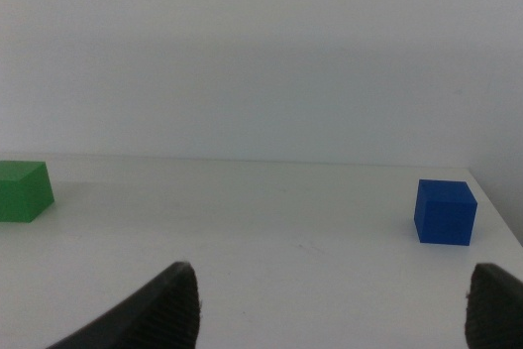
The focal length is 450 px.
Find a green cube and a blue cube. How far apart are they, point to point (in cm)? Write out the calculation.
Green cube: at (25, 197), depth ≈ 48.9 cm
Blue cube: at (447, 202), depth ≈ 46.2 cm
Offset across the image ≈ 45.1 cm
Depth offset = 48.9 − 46.2 = 2.7 cm
Total distance = √(offset across the image² + depth offset²) = √(45.1² + 2.7²) = 45.2 cm
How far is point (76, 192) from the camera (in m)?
0.565
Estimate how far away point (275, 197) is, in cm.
57.3
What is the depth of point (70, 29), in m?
0.617
